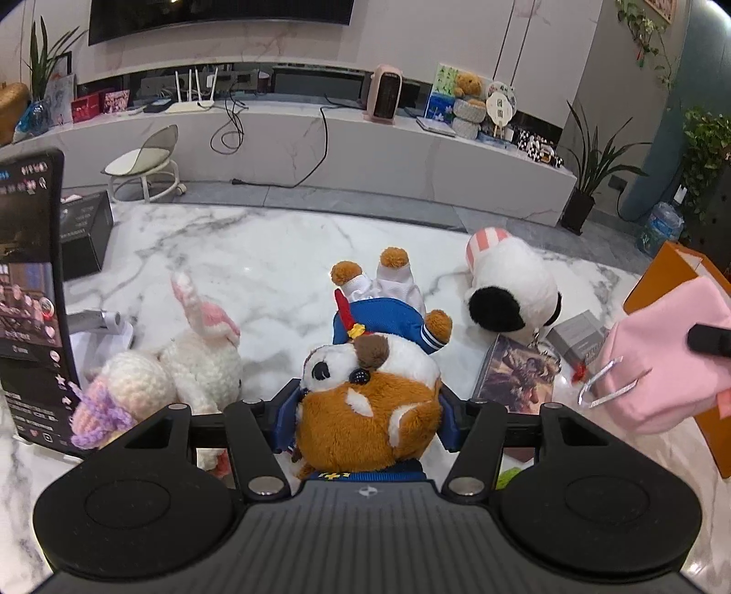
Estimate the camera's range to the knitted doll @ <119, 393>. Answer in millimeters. 108
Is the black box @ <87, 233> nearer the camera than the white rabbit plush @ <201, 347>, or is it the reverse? white rabbit plush
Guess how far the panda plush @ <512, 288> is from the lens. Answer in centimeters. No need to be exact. 25
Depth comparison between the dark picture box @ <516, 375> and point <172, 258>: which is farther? point <172, 258>
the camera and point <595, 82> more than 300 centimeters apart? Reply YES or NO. NO
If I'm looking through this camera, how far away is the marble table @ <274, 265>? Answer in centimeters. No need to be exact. 31
